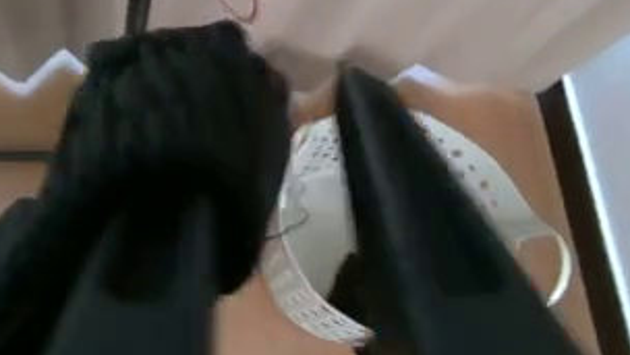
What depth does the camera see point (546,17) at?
4.3 ft.
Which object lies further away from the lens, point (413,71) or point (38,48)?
Point (413,71).
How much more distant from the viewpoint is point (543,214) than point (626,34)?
0.7 ft.
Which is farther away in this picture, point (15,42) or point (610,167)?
Point (610,167).
